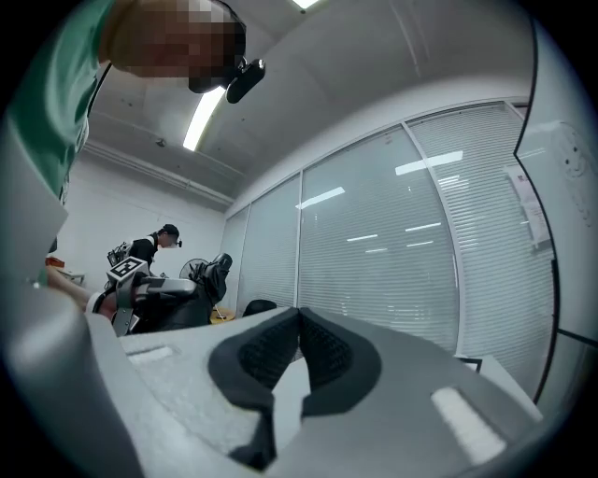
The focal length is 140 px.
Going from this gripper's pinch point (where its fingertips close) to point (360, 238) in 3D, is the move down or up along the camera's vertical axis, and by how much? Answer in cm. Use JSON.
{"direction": "up", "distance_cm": 5.6}

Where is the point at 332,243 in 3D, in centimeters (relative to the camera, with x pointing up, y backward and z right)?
(-3.3, -107.3, 25.3)

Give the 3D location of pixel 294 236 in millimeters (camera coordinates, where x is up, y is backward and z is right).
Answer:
(22, -1365, -45)

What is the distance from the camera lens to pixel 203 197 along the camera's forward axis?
111.48 inches

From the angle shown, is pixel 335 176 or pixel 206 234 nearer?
pixel 335 176

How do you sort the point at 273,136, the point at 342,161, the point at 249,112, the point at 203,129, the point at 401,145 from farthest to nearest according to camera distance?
the point at 273,136 → the point at 249,112 → the point at 203,129 → the point at 342,161 → the point at 401,145

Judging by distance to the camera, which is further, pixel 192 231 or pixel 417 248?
pixel 192 231

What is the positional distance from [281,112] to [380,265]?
2.678m

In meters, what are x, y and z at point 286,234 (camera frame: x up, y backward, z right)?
(0.043, -1.454, -0.135)

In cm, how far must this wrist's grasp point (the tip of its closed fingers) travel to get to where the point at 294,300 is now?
114.9

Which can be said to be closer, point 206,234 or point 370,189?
point 370,189

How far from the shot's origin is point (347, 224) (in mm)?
1026

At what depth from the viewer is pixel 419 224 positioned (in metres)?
0.692

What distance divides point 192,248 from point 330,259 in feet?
9.155

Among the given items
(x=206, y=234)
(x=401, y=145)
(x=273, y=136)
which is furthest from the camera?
(x=206, y=234)

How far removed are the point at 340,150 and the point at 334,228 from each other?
0.836 m

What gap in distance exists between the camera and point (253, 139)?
236.7 centimetres

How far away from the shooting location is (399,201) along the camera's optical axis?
80.2cm

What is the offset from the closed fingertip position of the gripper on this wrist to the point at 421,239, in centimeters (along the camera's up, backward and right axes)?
(5.0, -55.9, 71.4)

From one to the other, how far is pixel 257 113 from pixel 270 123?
294mm

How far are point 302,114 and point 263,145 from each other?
0.978m

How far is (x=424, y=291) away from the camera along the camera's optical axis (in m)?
0.588

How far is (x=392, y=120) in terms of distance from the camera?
935 millimetres

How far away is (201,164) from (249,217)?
1967 millimetres

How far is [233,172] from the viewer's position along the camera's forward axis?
2.926m

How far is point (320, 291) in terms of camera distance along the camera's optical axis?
1023 millimetres

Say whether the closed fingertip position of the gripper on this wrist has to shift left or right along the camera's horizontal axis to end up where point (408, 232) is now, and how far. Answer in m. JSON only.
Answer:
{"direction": "right", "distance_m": 0.665}
